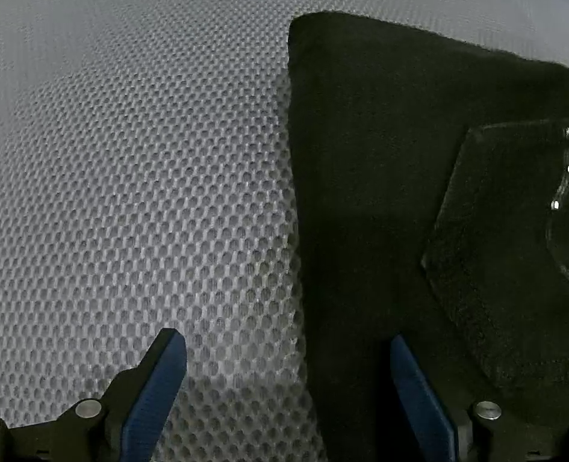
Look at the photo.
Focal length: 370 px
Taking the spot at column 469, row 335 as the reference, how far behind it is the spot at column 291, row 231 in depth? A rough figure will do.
With the spot at column 469, row 335 set to zero depth, the spot at column 291, row 231 sits at 41 mm.
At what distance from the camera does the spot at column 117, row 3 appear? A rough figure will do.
The spot at column 117, row 3 lies at roughly 224 mm from the camera.
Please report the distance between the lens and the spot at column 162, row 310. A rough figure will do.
In camera coordinates, the spot at column 162, row 310 has a depth of 139 mm.
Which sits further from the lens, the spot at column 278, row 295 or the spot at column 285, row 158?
Between the spot at column 285, row 158 and the spot at column 278, row 295, the one lying at greater depth is the spot at column 285, row 158.
